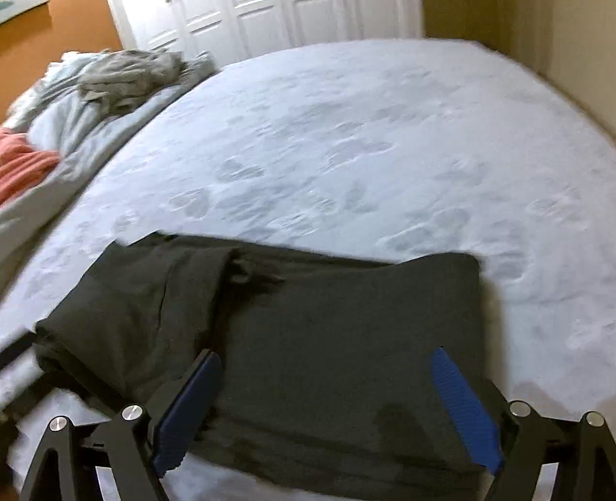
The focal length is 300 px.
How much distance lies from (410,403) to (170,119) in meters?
0.97

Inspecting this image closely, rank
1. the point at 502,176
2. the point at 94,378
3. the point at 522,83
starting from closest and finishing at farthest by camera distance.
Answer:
the point at 94,378 < the point at 502,176 < the point at 522,83

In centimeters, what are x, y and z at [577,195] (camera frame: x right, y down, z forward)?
(34.0, -7.7, 25.8)

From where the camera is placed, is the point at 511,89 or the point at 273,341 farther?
the point at 511,89

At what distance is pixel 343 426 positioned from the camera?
0.16 m

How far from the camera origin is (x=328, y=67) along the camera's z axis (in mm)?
796

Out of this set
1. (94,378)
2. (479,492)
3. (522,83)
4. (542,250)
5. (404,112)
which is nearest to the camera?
(479,492)

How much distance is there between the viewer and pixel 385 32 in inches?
61.94

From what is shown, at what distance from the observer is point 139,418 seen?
0.212ft

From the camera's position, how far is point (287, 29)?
168.5cm

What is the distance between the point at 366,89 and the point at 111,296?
62.1cm

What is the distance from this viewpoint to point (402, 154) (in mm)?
371

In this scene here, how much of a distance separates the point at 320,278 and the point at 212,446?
16.0 cm

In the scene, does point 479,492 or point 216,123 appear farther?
point 216,123

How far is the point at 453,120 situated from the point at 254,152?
0.34m

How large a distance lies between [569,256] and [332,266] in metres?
0.24

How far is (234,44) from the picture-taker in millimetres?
1810

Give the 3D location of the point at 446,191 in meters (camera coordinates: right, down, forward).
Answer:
(0.154, -0.068, 0.305)

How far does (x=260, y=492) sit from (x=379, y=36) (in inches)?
88.37

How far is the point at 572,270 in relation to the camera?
7.81 inches

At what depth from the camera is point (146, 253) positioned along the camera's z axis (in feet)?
0.97

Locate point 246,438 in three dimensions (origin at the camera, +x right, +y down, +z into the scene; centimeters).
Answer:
(-4.4, 12.7, 17.1)

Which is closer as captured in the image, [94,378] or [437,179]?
[94,378]
